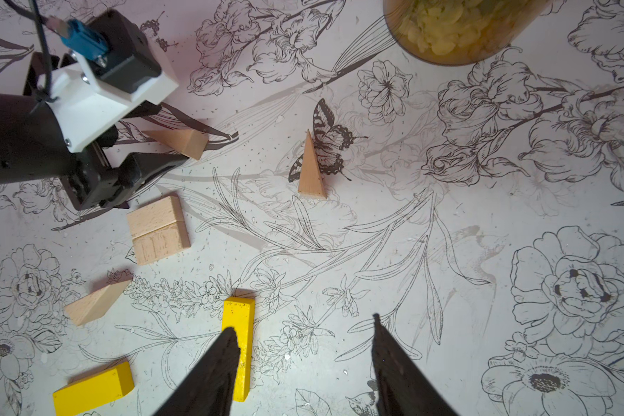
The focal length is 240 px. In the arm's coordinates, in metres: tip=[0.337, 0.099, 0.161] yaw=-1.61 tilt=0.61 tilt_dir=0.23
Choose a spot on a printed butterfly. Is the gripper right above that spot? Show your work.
Printed butterfly: at (332, 145)
Spot straight below the gripper: (332, 278)
Error right in the picture ≈ 0.000 m
Error up in the picture ≈ 0.132 m
Picture right, in the arm's axes = (cos(yaw), sin(yaw)) = (cos(-1.61), sin(-1.61)) = (-0.039, -0.999)
Picture up, in the arm's axes = (-sin(yaw), cos(yaw)) = (0.999, -0.039)
Move = error right × picture right + error up × picture up = 0.000 × (-0.039, -0.999) + 0.132 × (0.999, -0.039) = (0.132, -0.005) m
Target = tip + move = (0.337, 0.099) + (0.132, -0.005) = (0.469, 0.094) m
Distance to move = √(0.132² + (-0.005)²) = 0.132 m
Lined up (within 0.02 m)? 0.132 ≥ 0.02, so no
